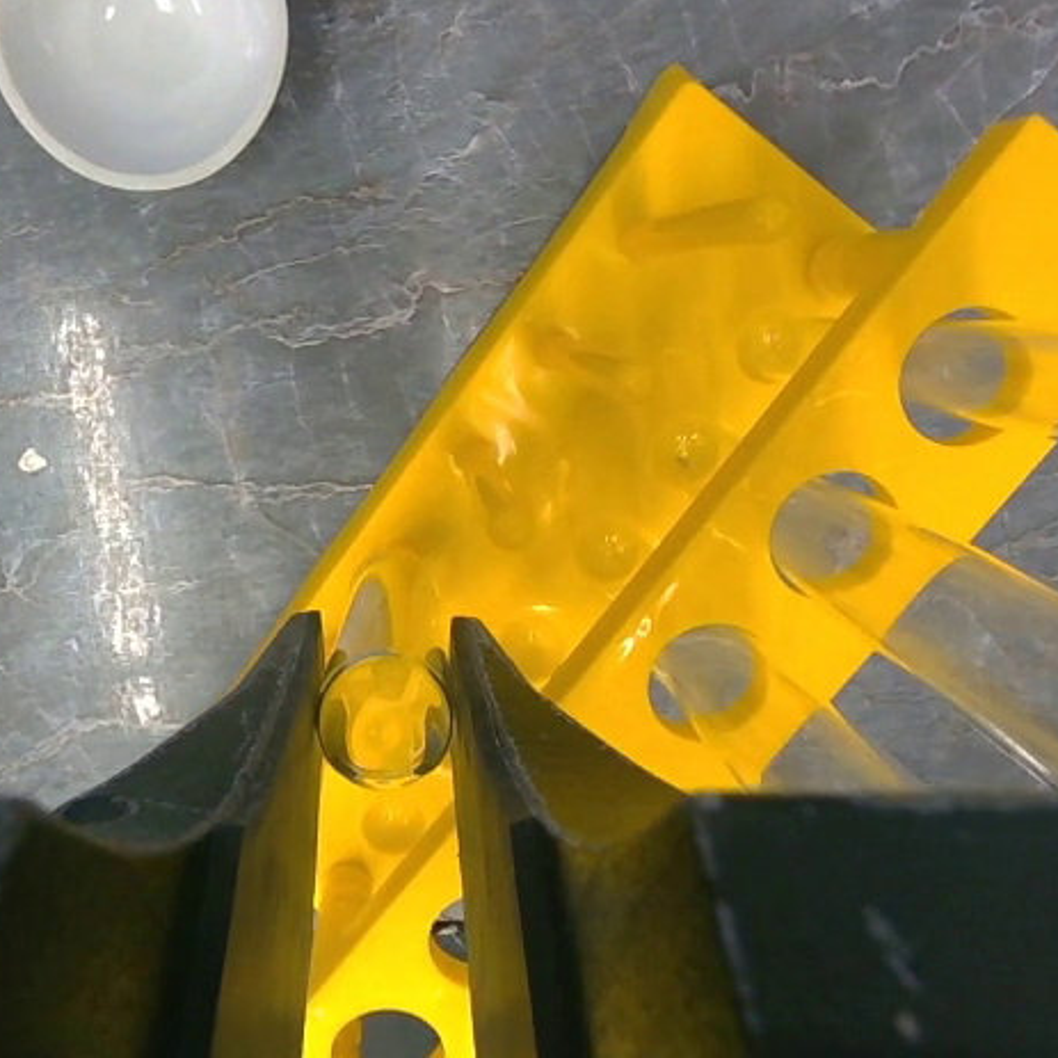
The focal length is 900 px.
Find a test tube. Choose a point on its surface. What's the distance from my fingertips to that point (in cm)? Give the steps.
Where the fingertips would meet: pixel (388, 636), depth ≈ 14.9 cm
Test tube: pixel (1002, 373), depth ≈ 13.9 cm
Ahead = object depth − fingertip depth = 13.9 − 14.9 = -1.0 cm
Right of the fingertips ≈ 9.7 cm
Down from the fingertips ≈ -4.2 cm
Straight-line distance = √(ahead² + right² + down²) = √((-1.0)² + 9.7² + (-4.2)²) = 10.6 cm
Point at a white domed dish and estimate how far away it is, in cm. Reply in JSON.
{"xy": [138, 69], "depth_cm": 19.9}
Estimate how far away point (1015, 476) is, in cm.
14.4
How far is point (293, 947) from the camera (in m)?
0.096
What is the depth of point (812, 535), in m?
0.145
